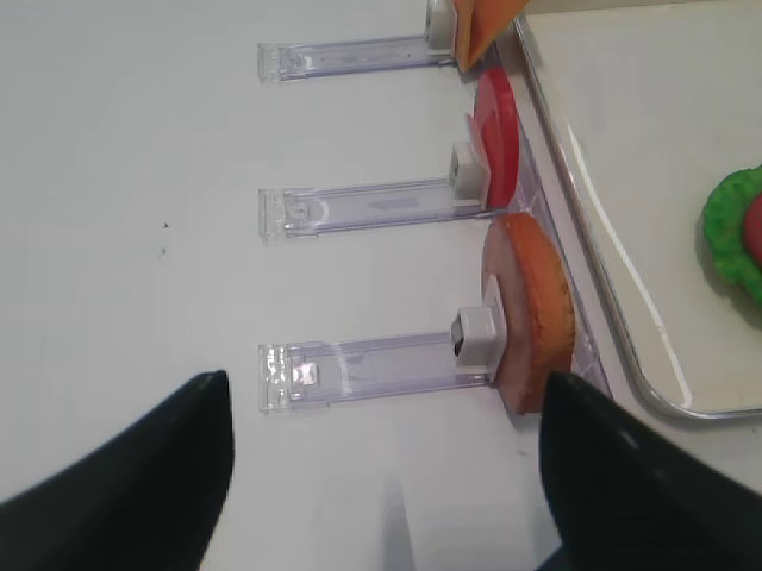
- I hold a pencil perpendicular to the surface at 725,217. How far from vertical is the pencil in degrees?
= 1
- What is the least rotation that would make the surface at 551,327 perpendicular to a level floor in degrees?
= 58
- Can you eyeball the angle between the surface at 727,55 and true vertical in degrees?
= 87
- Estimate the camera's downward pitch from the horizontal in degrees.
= 60
